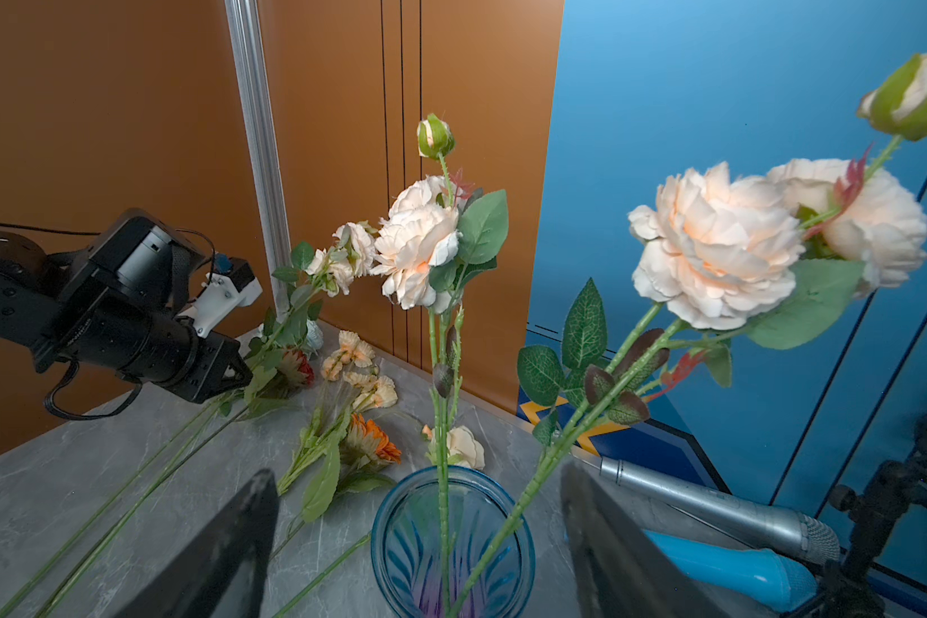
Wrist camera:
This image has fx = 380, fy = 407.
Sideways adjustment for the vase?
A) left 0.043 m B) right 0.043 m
B)
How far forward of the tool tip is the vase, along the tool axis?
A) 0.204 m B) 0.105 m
B)
